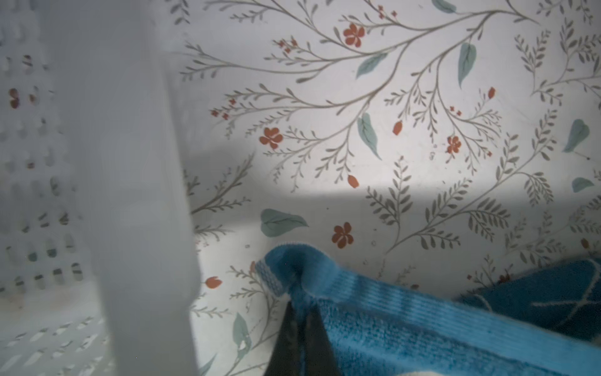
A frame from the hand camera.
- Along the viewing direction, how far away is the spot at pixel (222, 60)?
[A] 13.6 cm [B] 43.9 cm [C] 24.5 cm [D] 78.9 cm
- [A]
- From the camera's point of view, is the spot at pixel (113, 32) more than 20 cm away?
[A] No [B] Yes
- [A]
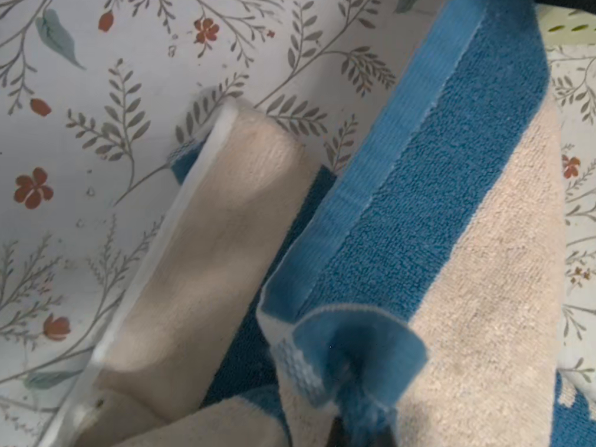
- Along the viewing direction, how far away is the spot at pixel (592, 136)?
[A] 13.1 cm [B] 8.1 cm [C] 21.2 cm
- [C]
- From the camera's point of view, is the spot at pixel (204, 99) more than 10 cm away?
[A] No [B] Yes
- [B]
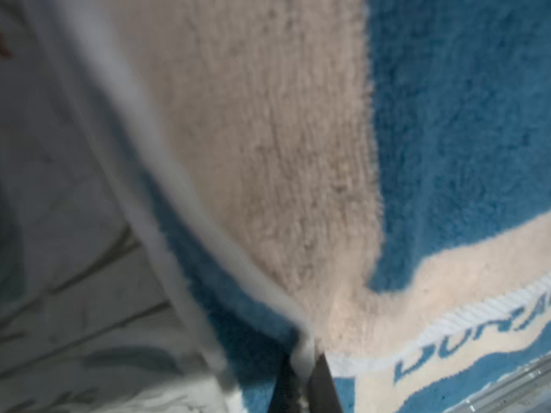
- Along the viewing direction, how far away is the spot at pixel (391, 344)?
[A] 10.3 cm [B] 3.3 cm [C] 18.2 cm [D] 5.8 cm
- [A]
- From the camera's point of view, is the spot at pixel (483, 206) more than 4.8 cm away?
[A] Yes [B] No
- [A]
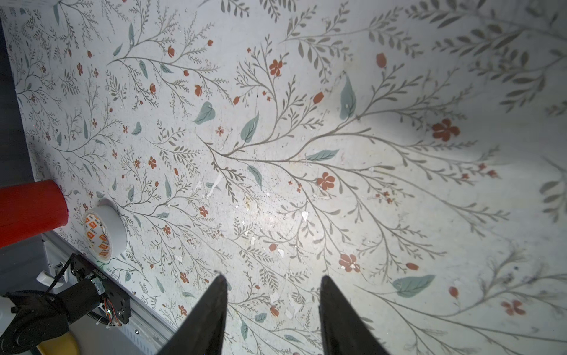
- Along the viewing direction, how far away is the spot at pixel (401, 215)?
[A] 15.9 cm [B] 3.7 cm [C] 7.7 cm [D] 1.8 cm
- [A]
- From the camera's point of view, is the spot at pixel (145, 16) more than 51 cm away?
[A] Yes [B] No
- [B]
